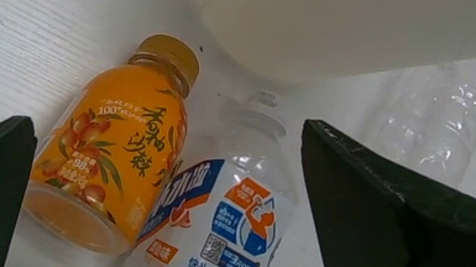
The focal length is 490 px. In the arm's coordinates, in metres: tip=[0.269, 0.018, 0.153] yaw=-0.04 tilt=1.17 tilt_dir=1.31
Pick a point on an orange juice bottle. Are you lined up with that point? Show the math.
Orange juice bottle: at (102, 168)
Where the gripper would land, going straight down: (89, 146)
Offset right in the image ~ 0.005 m
Offset up in the image ~ -0.010 m
Image right, in the arm's axes = (cos(yaw), sin(yaw)) = (cos(-0.04), sin(-0.04)) = (0.999, -0.040)
Image up, in the arm's axes = (-sin(yaw), cos(yaw)) = (0.040, 0.999)
Move = offset right * image right + offset up * image up = 0.005 * (0.999, -0.040) + (-0.010) * (0.040, 0.999) = (0.005, -0.010) m
Target = tip + move = (0.269, 0.018) + (0.005, -0.010) = (0.274, 0.008) m
Length of the move = sqrt(0.005**2 + (-0.010)**2) = 0.011 m
Lined up (within 0.02 m)? 0.011 < 0.02, so yes
